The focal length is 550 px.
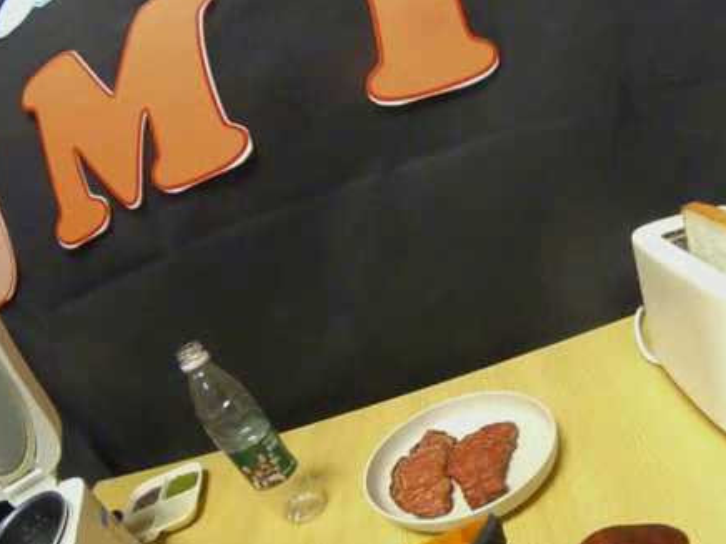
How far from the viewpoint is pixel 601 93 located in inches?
22.22

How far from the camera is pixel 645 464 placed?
357 millimetres

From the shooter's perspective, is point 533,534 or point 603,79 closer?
point 533,534

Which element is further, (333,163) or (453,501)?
(333,163)

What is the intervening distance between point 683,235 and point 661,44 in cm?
33.2

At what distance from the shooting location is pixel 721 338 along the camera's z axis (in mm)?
288

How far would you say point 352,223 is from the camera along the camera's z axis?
68.3 cm

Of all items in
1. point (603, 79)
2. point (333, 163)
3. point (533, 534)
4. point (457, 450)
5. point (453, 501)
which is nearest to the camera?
point (533, 534)

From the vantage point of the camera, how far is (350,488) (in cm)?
53.9

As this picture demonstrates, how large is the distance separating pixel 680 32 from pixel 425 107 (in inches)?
13.13

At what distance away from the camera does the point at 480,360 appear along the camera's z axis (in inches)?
27.94

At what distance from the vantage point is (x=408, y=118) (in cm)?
62.5

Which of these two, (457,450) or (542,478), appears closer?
(542,478)

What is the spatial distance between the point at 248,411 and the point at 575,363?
0.365 metres

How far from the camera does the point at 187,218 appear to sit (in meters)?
0.709

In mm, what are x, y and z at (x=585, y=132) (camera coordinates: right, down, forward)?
(255, -196, 583)

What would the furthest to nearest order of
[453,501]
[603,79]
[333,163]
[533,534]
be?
1. [333,163]
2. [603,79]
3. [453,501]
4. [533,534]

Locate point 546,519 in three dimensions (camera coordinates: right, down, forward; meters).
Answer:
(0.124, 0.220, 0.359)

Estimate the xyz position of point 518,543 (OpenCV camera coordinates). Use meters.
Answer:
(0.097, 0.235, 0.350)

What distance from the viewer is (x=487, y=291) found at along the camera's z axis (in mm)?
675

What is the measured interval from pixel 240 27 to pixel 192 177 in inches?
8.66

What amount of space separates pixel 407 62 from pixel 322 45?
114mm

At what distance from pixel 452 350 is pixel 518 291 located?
13.0cm
